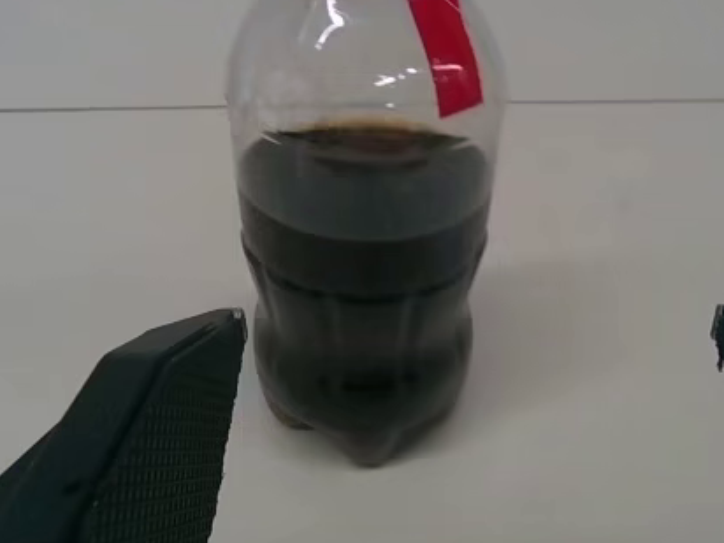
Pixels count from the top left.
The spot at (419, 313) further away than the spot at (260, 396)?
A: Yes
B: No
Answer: B
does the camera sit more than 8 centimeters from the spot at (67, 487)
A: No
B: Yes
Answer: A
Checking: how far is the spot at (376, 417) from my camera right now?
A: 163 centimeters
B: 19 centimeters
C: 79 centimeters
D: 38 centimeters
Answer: B
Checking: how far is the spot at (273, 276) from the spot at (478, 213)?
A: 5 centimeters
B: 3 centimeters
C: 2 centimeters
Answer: A
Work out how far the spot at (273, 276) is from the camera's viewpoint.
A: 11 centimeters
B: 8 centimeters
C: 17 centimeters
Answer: C
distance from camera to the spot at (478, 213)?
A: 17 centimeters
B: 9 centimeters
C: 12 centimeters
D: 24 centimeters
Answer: A
